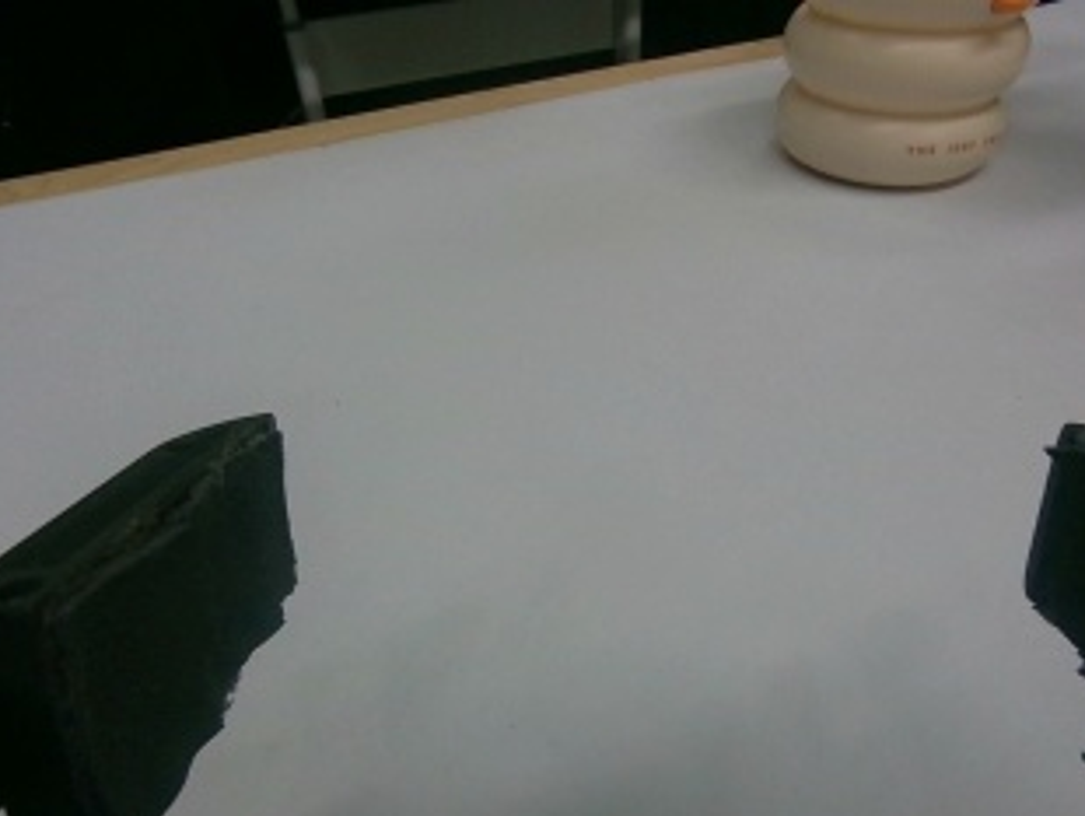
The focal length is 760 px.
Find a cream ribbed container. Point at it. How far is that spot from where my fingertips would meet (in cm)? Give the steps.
Where the fingertips would meet: at (653, 471), depth ≈ 11.4 cm
Cream ribbed container: at (904, 64), depth ≈ 30.4 cm
Ahead = object depth − fingertip depth = 30.4 − 11.4 = 19.0 cm
Right of the fingertips ≈ 11.8 cm
Down from the fingertips ≈ -15.1 cm
Total distance = √(ahead² + right² + down²) = √(19.0² + 11.8² + (-15.1)²) = 27.0 cm
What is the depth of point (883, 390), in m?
0.235
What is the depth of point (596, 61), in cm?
185.7
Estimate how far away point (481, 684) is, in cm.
16.4
